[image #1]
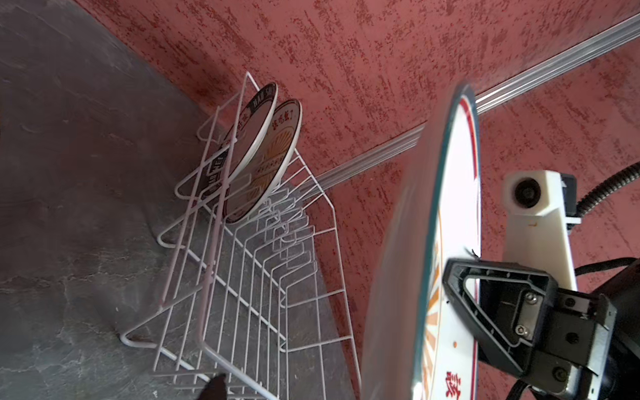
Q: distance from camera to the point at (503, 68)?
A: 83.7 centimetres.
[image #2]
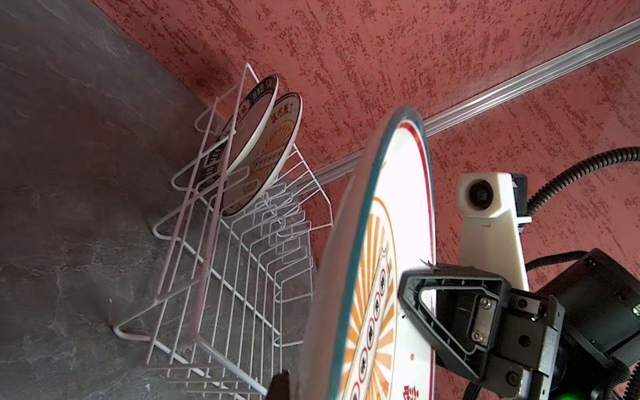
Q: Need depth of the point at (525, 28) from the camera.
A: 72.5 centimetres.
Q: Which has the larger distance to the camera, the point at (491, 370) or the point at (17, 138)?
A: The point at (17, 138).
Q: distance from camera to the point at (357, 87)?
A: 73.4 centimetres.
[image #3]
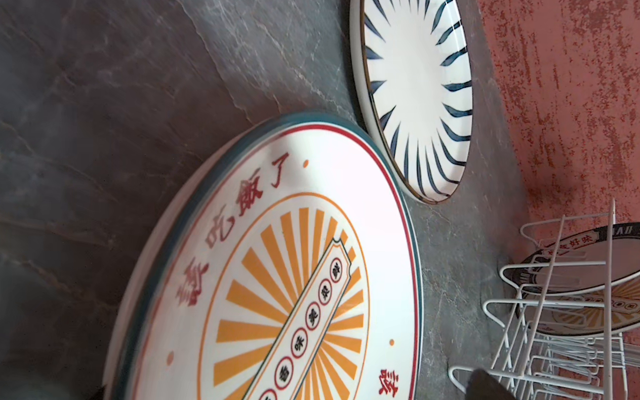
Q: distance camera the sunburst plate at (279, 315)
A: 15.5 centimetres.
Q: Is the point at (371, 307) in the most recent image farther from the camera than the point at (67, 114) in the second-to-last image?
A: No.
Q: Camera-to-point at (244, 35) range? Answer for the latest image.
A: 16.1 centimetres.
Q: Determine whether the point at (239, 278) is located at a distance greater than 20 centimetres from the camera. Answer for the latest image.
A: No.
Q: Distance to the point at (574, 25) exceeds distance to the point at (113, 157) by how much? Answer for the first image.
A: 41.4 centimetres.
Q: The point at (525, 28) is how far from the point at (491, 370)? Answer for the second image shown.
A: 73.0 centimetres.
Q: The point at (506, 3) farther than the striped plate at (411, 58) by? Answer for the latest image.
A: 18.3 centimetres.
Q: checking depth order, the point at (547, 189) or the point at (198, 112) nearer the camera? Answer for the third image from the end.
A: The point at (547, 189).
